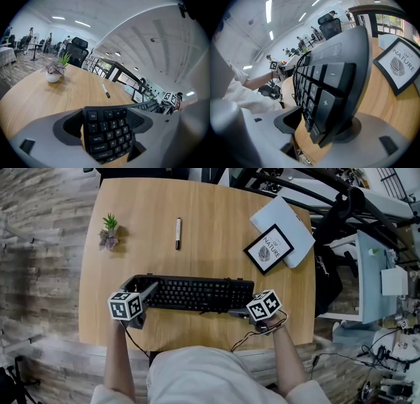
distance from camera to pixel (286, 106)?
0.29 m.
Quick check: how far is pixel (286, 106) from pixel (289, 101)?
0.05 m.
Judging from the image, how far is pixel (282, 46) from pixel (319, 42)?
3.49 m.
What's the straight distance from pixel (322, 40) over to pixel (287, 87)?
4.77 m.
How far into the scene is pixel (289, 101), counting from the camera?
0.29 m.
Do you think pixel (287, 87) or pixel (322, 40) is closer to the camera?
Pixel (287, 87).
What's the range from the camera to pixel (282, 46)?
3.49 m.
